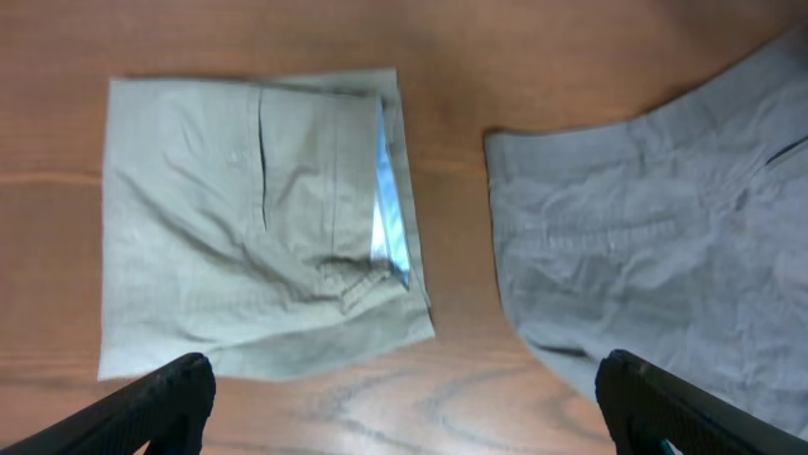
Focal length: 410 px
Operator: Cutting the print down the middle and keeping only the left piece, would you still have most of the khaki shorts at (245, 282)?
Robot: Yes
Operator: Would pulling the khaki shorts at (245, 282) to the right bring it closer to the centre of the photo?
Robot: Yes
